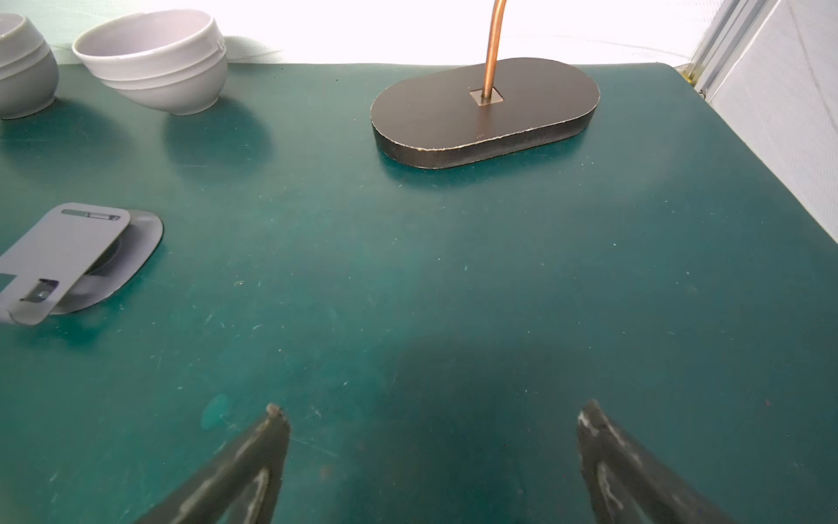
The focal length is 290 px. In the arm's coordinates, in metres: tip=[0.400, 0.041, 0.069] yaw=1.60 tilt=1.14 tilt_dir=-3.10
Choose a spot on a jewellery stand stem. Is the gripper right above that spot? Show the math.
Jewellery stand stem: pixel (491, 45)
Going straight down, the gripper lands at: (442, 453)
Gap right in the image ≈ 0.045 m
Gap up in the image ≈ 0.260 m
Image right, in the arm's axes = (cos(yaw), sin(yaw)) = (cos(1.60), sin(1.60)) = (-0.029, 1.000)
Image up, in the arm's axes = (-sin(yaw), cos(yaw)) = (-1.000, -0.029)
Move = gap right * image right + gap up * image up = 0.045 * (-0.029, 1.000) + 0.260 * (-1.000, -0.029) = (-0.261, 0.037) m
Target = tip + move = (0.400, 0.041) + (-0.261, 0.037) = (0.139, 0.078) m
Distance to move = sqrt((-0.261)^2 + 0.037^2) = 0.264 m
Lined up (within 0.02 m)? 0.264 >= 0.02, so no
